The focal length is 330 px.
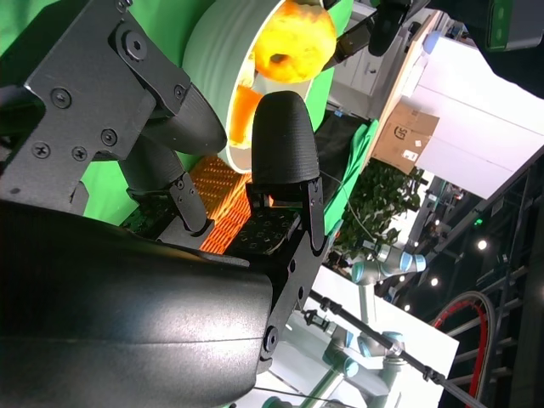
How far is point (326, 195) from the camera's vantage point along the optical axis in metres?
1.249

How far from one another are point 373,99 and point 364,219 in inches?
104.32

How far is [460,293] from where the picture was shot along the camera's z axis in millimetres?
5213

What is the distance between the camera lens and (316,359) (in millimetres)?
1699

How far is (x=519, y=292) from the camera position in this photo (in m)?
4.319

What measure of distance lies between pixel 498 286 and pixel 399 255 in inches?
161.99

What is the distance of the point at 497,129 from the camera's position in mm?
2293

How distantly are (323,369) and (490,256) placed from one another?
4369 mm

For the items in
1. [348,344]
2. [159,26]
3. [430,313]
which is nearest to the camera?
[159,26]

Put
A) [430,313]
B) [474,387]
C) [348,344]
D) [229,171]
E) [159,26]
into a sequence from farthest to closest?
[430,313]
[474,387]
[348,344]
[229,171]
[159,26]

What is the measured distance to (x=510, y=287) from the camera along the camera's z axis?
14.138 ft

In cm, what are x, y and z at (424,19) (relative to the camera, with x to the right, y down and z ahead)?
(84.0, -105.3, 186.1)

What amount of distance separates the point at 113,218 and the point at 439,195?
6.927 metres

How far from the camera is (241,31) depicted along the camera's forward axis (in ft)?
0.860

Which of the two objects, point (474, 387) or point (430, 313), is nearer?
point (474, 387)

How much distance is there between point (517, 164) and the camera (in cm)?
244.2

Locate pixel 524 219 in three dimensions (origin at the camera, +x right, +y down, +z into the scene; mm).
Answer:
(3429, 232, 4504)

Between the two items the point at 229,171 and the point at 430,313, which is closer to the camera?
the point at 229,171

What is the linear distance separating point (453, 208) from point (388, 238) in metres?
2.613

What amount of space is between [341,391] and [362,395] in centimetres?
11.1

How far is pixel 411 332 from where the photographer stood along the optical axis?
2.012 metres

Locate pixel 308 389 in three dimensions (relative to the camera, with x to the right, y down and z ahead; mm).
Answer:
(170, 1040, 1810)

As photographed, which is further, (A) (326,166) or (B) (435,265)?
(B) (435,265)
